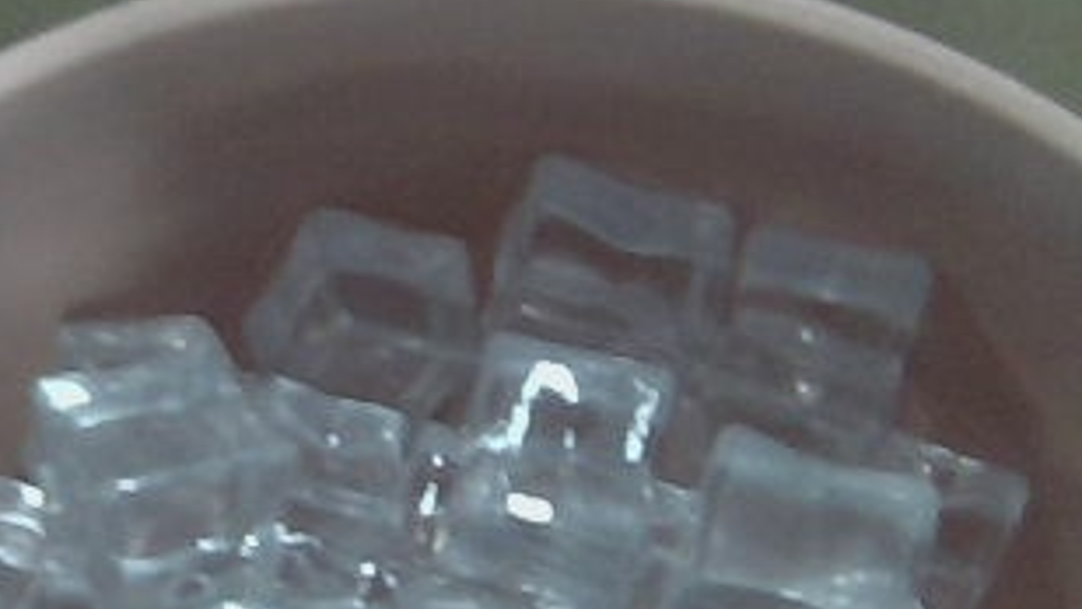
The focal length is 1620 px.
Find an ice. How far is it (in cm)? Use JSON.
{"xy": [362, 316], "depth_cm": 19.5}
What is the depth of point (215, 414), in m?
0.188
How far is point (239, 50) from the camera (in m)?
0.151
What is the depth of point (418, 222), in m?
0.195
